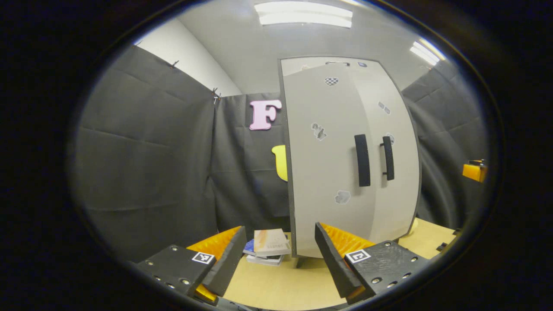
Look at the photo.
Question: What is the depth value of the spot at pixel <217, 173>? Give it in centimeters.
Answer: About 81.8 centimeters

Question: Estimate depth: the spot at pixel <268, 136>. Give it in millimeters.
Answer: About 847 millimeters

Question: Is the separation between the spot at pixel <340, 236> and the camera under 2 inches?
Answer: No

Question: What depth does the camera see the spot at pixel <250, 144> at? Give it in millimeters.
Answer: About 843 millimeters

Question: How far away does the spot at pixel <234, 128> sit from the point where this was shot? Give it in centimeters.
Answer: About 85.2 centimeters

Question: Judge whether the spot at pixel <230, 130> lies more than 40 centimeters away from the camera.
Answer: Yes

